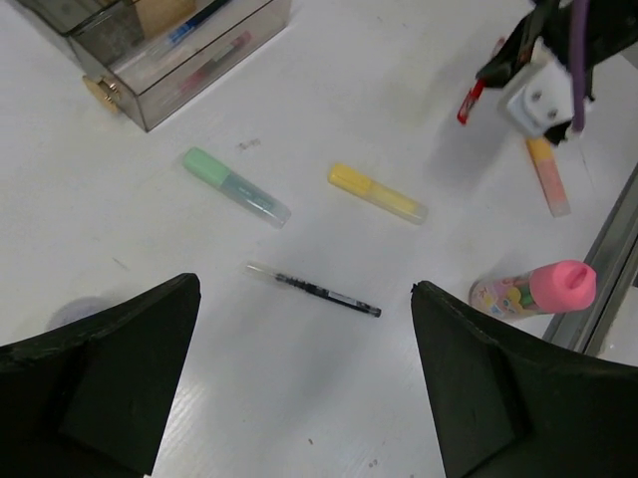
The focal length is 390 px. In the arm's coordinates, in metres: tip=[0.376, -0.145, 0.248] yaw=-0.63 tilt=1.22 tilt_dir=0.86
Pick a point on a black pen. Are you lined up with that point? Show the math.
Black pen: at (255, 269)
Where the gripper would land if lowered straight down: (257, 339)
Offset right in the picture ~ -0.006 m
Offset up in the picture ~ 0.066 m
Picture right, in the arm's axes = (cos(yaw), sin(yaw)) = (cos(-0.63), sin(-0.63)) = (0.808, -0.589)
Picture up, in the arm's axes = (-sin(yaw), cos(yaw)) = (0.589, 0.808)
Move = offset right * picture right + offset up * picture up = -0.006 * (0.808, -0.589) + 0.066 * (0.589, 0.808) = (0.034, 0.057) m
Goal = tip + move = (0.376, -0.145) + (0.034, 0.057) = (0.410, -0.088) m
Distance to move = sqrt(0.034**2 + 0.057**2) = 0.066 m
Lined up (within 0.02 m)? 0.066 >= 0.02, so no
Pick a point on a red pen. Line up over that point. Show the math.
Red pen: at (473, 97)
Where the gripper would land if lowered straight down: (257, 339)
Offset right in the picture ~ 0.217 m
Offset up in the picture ~ 0.262 m
Picture right, in the arm's axes = (cos(yaw), sin(yaw)) = (cos(-0.63), sin(-0.63)) = (0.808, -0.589)
Picture up, in the arm's axes = (-sin(yaw), cos(yaw)) = (0.589, 0.808)
Move = offset right * picture right + offset up * picture up = 0.217 * (0.808, -0.589) + 0.262 * (0.589, 0.808) = (0.330, 0.084) m
Goal = tip + move = (0.376, -0.145) + (0.330, 0.084) = (0.706, -0.061) m
Distance to move = sqrt(0.330**2 + 0.084**2) = 0.341 m
Lined up before moving (within 0.02 m)? 0.341 >= 0.02, so no
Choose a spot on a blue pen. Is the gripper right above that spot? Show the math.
Blue pen: at (175, 37)
Where the gripper would land if lowered straight down: (257, 339)
Offset right in the picture ~ -0.109 m
Offset up in the picture ~ 0.318 m
Picture right, in the arm's axes = (cos(yaw), sin(yaw)) = (cos(-0.63), sin(-0.63)) = (0.808, -0.589)
Picture up, in the arm's axes = (-sin(yaw), cos(yaw)) = (0.589, 0.808)
Move = offset right * picture right + offset up * picture up = -0.109 * (0.808, -0.589) + 0.318 * (0.589, 0.808) = (0.099, 0.321) m
Goal = tip + move = (0.376, -0.145) + (0.099, 0.321) = (0.475, 0.176) m
Distance to move = sqrt(0.099**2 + 0.321**2) = 0.336 m
Lined up (within 0.02 m)? 0.336 >= 0.02, so no
